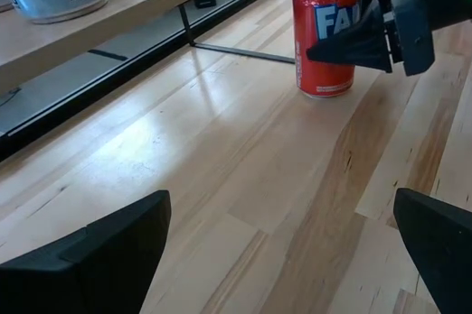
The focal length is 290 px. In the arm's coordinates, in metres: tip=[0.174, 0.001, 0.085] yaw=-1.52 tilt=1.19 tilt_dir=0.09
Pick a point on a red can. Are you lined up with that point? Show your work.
Red can: pixel (327, 12)
Where the gripper would land, going straight down: (292, 309)
Gap right in the image ≈ 0.056 m
Gap up in the image ≈ 0.218 m
Image right, in the arm's axes = (cos(yaw), sin(yaw)) = (cos(-1.52), sin(-1.52)) = (0.051, -0.999)
Image up, in the arm's axes = (-sin(yaw), cos(yaw)) = (0.999, 0.051)
Move = gap right × image right + gap up × image up = 0.056 × (0.051, -0.999) + 0.218 × (0.999, 0.051) = (0.221, -0.045) m
Goal = tip + move = (0.174, 0.001) + (0.221, -0.045) = (0.395, -0.044) m
Length of the move = √(0.221² + (-0.045)²) = 0.226 m
Lined up (within 0.02 m)? 0.226 ≥ 0.02, so no
